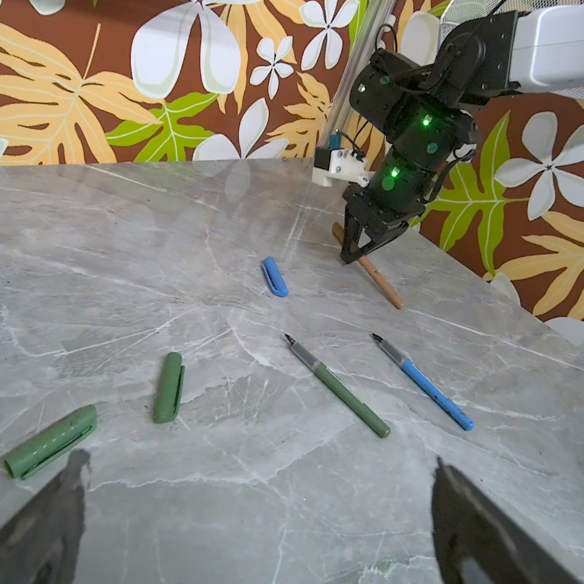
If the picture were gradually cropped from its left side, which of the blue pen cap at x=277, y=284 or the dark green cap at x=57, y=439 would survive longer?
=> the blue pen cap
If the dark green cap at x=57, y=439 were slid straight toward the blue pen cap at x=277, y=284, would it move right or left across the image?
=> right
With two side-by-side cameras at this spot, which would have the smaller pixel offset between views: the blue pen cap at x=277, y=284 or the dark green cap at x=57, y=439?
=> the blue pen cap
